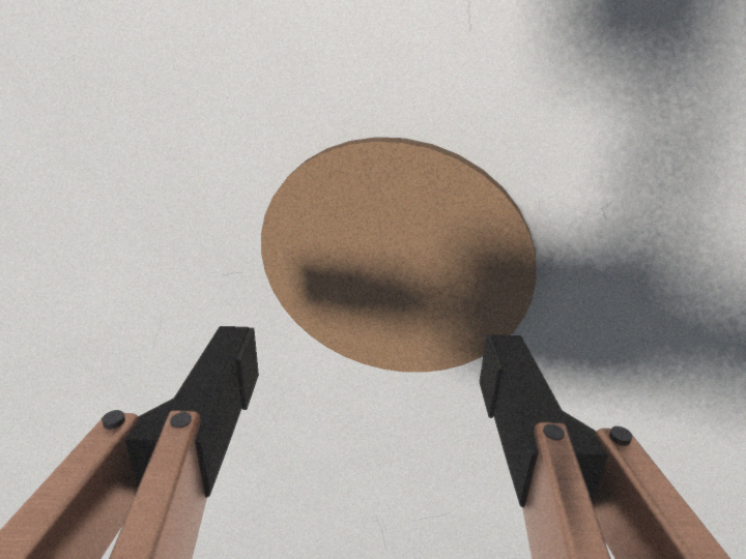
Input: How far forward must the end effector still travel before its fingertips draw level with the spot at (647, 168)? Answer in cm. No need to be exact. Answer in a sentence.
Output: The remaining forward travel before the fingers are even with the spot at (647, 168) is 2 cm.
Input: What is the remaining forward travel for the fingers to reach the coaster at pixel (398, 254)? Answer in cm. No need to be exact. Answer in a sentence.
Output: Depth-wise, along the approach, the coaster at pixel (398, 254) lies in front of the fingers by 4 cm.
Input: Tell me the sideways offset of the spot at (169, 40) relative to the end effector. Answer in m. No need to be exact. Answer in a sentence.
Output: The sideways correction needed to align the end effector with the spot at (169, 40) is 0.06 m left.
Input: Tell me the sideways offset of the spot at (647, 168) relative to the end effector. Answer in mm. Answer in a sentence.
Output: To line the gripper up with the spot at (647, 168), it needs to move 81 mm right.
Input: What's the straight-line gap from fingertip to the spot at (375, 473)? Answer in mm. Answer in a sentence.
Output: Measured at the fingertips, my distance to the spot at (375, 473) is 145 mm.
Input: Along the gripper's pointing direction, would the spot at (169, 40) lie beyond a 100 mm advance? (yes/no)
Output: No.
